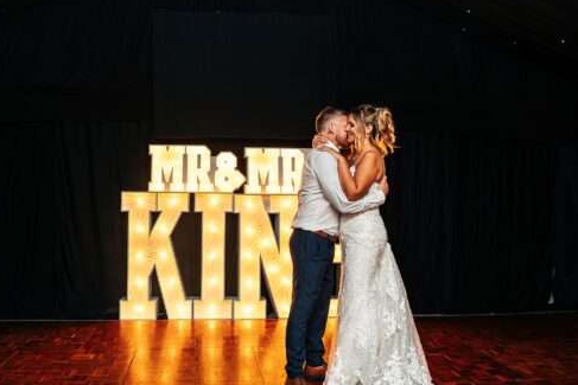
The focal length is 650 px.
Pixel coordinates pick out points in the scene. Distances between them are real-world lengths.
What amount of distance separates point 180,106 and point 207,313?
1.90 metres

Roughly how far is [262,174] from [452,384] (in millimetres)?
2770

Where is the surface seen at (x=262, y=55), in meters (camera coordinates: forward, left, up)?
(6.04, 0.24, 1.27)

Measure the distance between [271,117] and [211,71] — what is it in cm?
69

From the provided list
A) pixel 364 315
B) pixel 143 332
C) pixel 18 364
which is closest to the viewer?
pixel 364 315

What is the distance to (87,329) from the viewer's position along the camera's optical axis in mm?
5433

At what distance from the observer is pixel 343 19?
6.38 m

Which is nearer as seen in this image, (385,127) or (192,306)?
(385,127)

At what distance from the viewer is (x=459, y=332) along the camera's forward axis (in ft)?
18.2

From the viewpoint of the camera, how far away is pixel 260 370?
13.6 ft

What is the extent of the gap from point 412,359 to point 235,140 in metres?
3.40

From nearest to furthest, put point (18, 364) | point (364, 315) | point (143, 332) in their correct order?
point (364, 315)
point (18, 364)
point (143, 332)

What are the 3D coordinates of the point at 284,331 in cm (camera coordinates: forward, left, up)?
(539, 4, -115)

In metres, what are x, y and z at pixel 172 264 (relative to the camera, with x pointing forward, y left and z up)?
(5.83, 1.05, -0.65)

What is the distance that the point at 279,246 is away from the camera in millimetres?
5953

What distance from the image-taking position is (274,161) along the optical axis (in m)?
6.03

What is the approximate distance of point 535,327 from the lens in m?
5.82

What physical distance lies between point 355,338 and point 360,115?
3.91 ft

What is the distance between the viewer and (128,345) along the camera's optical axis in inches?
190

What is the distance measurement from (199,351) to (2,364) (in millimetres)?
1325

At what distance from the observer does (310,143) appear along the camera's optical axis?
249 inches

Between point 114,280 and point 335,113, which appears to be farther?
point 114,280
